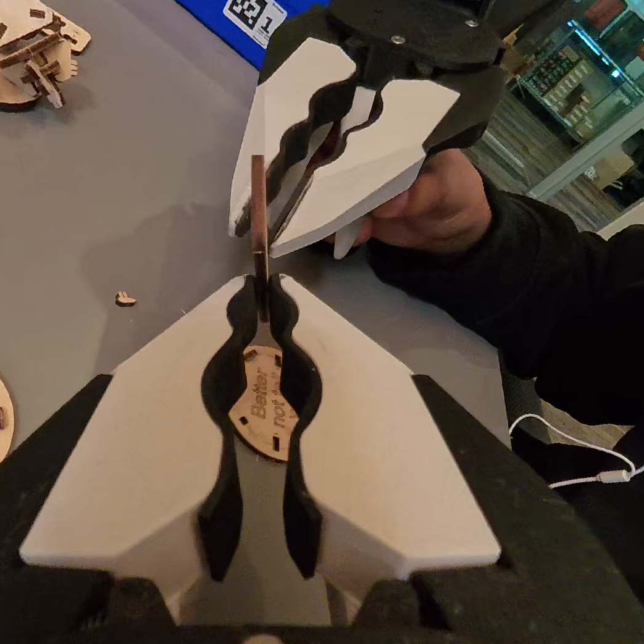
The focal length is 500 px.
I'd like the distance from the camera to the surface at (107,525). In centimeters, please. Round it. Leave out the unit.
6
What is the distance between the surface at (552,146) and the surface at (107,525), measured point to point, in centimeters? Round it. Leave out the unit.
584
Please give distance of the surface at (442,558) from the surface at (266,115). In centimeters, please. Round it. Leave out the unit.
14
